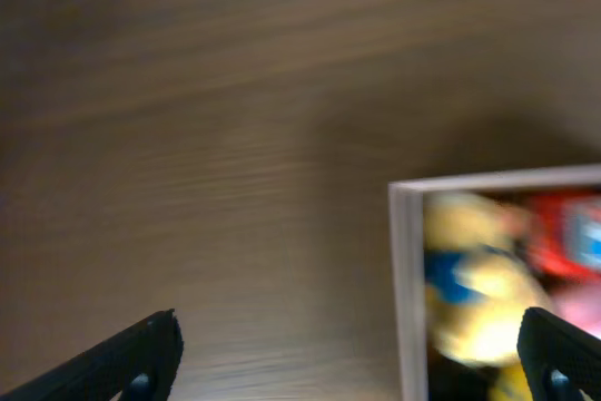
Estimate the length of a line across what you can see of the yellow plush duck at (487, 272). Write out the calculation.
Actual size ~ 10.9 cm
Opposite edges: (487, 199), (487, 364)
Size in pixels = 364 - 199 = 165 px
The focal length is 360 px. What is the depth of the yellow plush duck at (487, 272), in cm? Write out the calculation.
Depth = focal length * actual size / size in pixels = 360 * 10.9 / 165 = 23.8 cm
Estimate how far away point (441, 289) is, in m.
0.23
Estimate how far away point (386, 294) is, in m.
0.30
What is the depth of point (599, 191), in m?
0.22
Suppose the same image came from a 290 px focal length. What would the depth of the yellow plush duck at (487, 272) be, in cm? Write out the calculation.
Depth = focal length * actual size / size in pixels = 290 * 10.9 / 165 = 19.2 cm
